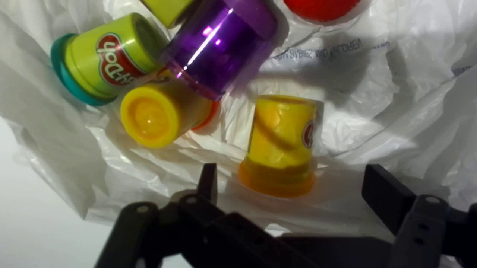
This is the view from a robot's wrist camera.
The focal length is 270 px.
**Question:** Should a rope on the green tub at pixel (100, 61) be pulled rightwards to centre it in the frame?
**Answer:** yes

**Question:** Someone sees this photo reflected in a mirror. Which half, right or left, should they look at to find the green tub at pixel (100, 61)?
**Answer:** right

